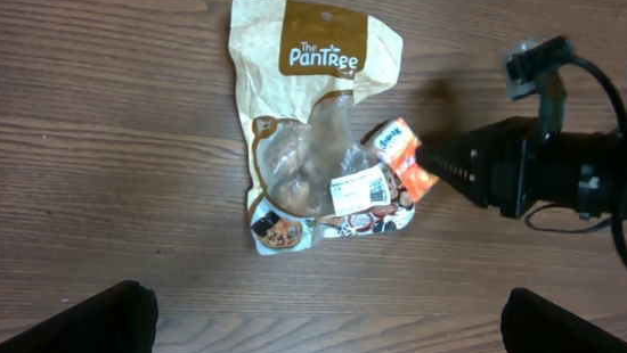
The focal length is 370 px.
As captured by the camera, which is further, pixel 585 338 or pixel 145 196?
pixel 145 196

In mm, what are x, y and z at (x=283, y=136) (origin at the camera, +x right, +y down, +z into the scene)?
(-26, -35, 323)

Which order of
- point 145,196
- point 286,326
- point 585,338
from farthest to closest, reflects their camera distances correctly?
point 286,326
point 145,196
point 585,338

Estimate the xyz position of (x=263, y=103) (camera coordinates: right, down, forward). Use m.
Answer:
(-0.041, -0.061, 0.310)

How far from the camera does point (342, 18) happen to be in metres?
0.294

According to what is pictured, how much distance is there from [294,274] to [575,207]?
0.238 meters

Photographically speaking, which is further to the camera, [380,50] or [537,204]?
[537,204]

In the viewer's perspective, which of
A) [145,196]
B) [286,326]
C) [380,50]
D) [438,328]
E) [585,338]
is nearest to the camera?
[585,338]

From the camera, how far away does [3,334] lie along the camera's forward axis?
0.301 metres

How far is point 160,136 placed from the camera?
1.066 feet

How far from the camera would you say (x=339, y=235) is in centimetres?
32.7

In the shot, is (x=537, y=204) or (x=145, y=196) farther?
(x=537, y=204)

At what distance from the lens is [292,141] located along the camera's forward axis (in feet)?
1.064

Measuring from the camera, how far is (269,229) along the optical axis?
32.1 centimetres

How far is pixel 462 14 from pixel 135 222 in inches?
15.20

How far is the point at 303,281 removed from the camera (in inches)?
13.90

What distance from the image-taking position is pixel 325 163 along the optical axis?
32.1cm

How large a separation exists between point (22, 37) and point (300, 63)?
226 millimetres

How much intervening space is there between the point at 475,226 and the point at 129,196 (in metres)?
0.342

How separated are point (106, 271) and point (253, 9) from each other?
250mm

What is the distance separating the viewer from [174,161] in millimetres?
328

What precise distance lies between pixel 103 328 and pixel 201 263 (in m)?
0.263

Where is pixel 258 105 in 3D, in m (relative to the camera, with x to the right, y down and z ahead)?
(-0.046, -0.060, 0.313)
